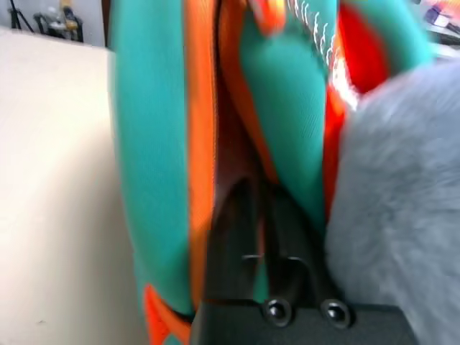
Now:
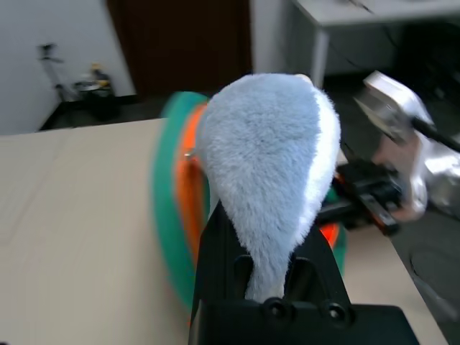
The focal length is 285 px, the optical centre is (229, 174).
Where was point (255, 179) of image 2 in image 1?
moved
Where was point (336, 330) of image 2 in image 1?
on the gripper
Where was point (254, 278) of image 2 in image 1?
moved
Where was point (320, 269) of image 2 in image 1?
on the gripper
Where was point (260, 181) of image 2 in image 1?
moved
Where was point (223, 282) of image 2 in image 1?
on the gripper
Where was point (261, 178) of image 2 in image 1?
moved
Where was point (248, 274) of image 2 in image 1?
on the gripper
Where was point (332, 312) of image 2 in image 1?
on the gripper
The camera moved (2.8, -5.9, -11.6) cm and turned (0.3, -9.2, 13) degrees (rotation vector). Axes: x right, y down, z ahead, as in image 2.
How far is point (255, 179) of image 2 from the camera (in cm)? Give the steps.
Match in image 1: it moved, so can't triangulate
Estimated depth ≈ 8.9 cm
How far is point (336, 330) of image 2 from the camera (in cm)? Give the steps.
Match in image 1: it moves with the camera, so can't triangulate
Estimated depth ≈ 5.8 cm
